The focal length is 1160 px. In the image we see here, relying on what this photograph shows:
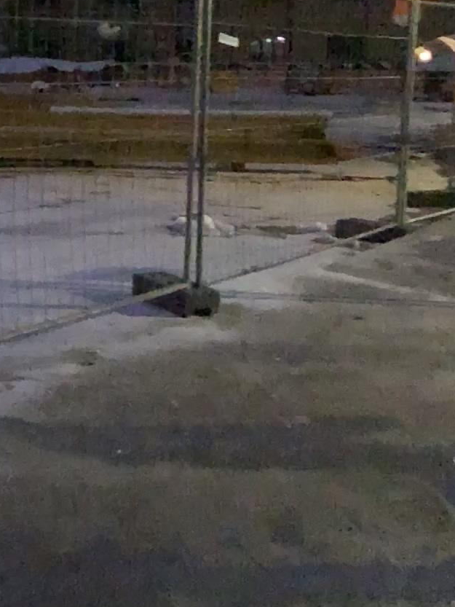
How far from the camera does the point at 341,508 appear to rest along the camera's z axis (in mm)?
3993

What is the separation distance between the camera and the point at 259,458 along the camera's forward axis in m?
4.42

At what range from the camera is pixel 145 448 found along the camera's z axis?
4.47 m

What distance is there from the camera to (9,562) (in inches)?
135
